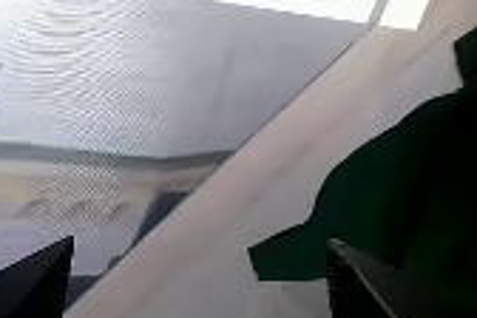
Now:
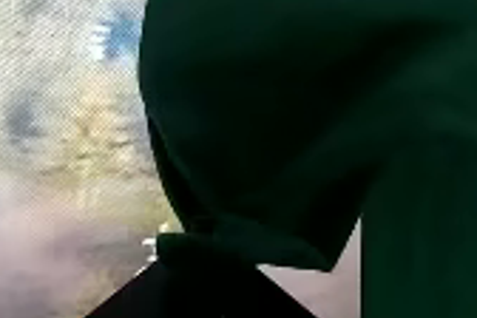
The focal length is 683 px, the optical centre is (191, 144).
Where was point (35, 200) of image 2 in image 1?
out of view
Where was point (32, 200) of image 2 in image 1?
out of view
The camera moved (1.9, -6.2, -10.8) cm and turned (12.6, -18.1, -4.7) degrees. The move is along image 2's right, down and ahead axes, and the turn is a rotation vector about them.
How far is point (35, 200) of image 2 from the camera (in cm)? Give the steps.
In image 1: out of view, so can't triangulate
Estimated depth ≈ 25.9 cm
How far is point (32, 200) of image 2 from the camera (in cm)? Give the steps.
In image 1: out of view, so can't triangulate
Estimated depth ≈ 25.9 cm
